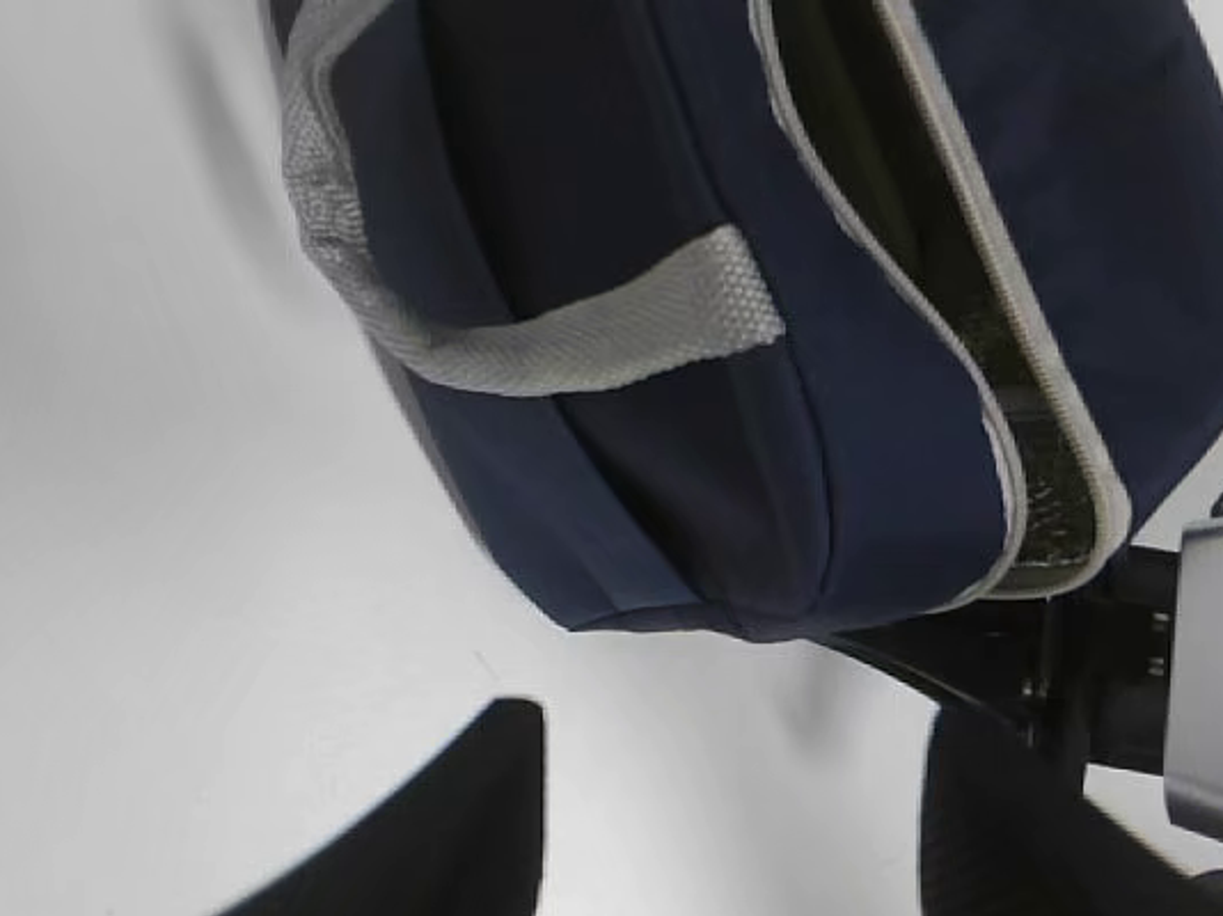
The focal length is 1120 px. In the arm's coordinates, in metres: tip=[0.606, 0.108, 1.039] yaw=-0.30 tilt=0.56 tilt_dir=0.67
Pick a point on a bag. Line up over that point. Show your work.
Bag: at (807, 319)
Where the gripper would land: (461, 671)
Gap right in the image ≈ 0.025 m
Gap up in the image ≈ 0.066 m
Image right, in the arm's axes = (cos(yaw), sin(yaw)) = (cos(-0.30), sin(-0.30)) = (0.955, -0.296)
Image up, in the arm's axes = (-sin(yaw), cos(yaw)) = (0.296, 0.955)
Move = gap right × image right + gap up × image up = 0.025 × (0.955, -0.296) + 0.066 × (0.296, 0.955) = (0.043, 0.056) m
Goal = tip + move = (0.606, 0.108) + (0.043, 0.056) = (0.649, 0.164) m
Distance to move = √(0.043² + 0.056²) = 0.071 m
Lined up to begin with (within 0.02 m)? 0.071 ≥ 0.02, so no
